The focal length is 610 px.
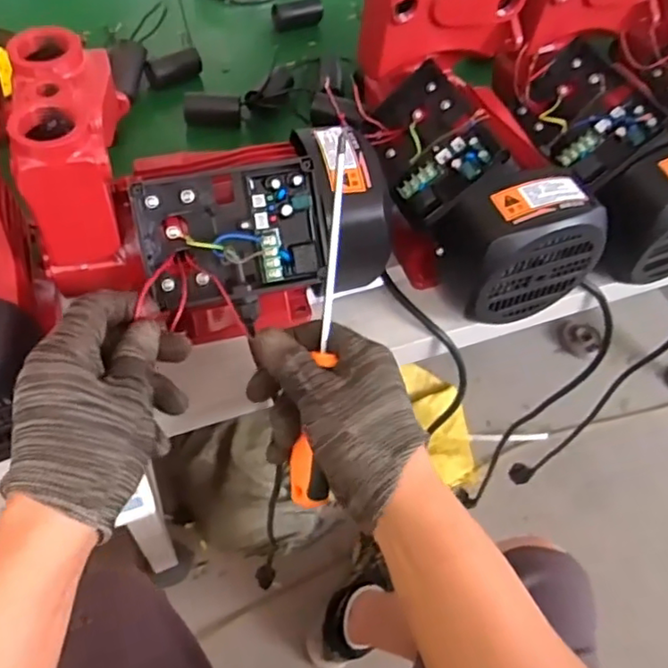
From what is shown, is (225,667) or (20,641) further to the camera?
(225,667)

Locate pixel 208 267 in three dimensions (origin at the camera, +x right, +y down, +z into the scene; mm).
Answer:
(-87, -46, 413)

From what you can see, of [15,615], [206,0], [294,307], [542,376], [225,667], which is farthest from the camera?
[542,376]

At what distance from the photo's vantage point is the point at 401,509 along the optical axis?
0.362 metres

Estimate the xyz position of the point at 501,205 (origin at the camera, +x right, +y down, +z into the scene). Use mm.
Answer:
(119, -92, 437)

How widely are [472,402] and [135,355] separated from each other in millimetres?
1104

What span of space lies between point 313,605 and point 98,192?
0.896 metres

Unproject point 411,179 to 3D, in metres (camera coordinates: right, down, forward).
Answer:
(0.060, -0.121, 0.476)

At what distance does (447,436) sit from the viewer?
3.976 ft

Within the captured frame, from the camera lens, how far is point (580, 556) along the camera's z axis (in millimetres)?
1144

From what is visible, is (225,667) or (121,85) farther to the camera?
(225,667)

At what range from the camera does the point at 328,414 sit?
365mm

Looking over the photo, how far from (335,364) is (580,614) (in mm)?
439

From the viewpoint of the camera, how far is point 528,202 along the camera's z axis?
43.5cm

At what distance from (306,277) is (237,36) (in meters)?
0.547

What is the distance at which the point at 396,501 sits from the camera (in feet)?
1.189

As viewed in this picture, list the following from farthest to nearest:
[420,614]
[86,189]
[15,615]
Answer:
[420,614] → [86,189] → [15,615]

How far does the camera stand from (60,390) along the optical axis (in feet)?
1.002

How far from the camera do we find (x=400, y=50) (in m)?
0.483

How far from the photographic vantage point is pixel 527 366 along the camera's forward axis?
4.645 ft

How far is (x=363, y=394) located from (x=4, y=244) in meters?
0.260

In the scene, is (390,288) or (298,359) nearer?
(298,359)

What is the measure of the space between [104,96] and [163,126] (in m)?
0.327
